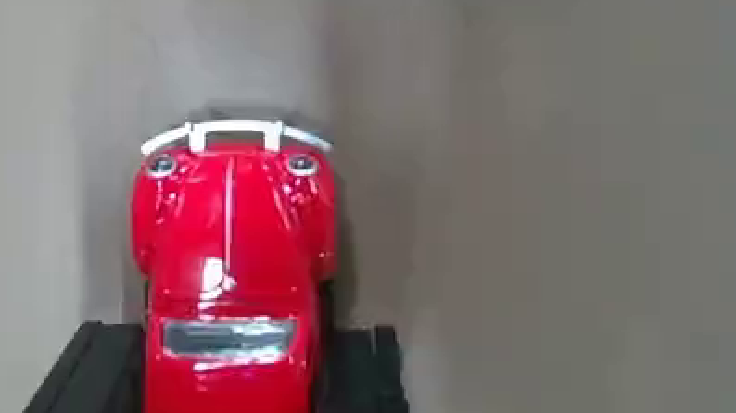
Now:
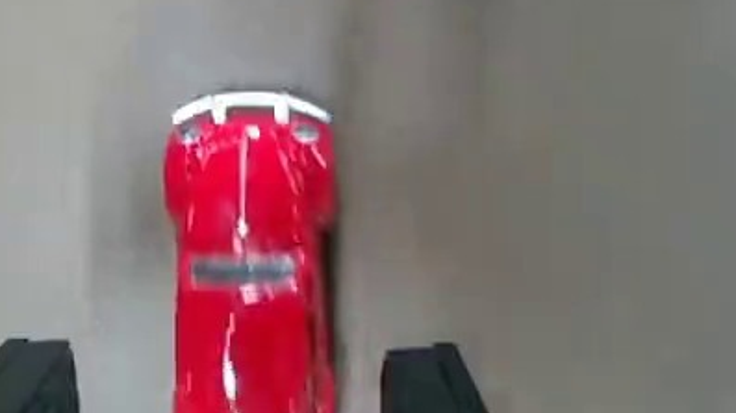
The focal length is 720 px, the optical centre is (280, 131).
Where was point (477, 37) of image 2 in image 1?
[497, 35]
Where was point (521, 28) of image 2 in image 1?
[549, 19]
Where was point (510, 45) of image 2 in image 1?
[538, 40]
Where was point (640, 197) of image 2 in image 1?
[713, 208]
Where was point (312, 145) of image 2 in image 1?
[309, 178]
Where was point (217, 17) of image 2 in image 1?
[188, 40]
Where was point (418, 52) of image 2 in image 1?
[427, 59]
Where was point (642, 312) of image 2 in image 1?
[729, 346]
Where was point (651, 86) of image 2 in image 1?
[714, 73]
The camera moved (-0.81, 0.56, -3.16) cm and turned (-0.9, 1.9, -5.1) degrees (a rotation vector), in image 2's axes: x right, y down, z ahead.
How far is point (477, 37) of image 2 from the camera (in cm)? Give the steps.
Same point in image 1: (497, 35)
Lens distortion: small
Corrected for the turn = (497, 35) rotated by (0.9, -1.9, 5.1) degrees = (480, 43)
Disparity in y = 43 - 37 = 6 px, too small to triangulate
Depth by eye: about 19.9 cm
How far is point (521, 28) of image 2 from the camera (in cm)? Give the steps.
Same point in image 1: (549, 19)
Lens distortion: small
Corrected for the turn = (549, 19) rotated by (0.9, -1.9, 5.1) degrees = (532, 32)
Disparity in x = 532 - 521 = 11 px
Pixels from centre = 532 - 280 = 252 px
Depth = (focal length * move right - pixels from centre * move ahead) / disparity = (720 * (-0.81) - 252 * (-3.16)) / 11 = (-583.2 - (-796.32)) / 11 = 213.12 / 11 = 19.4 cm
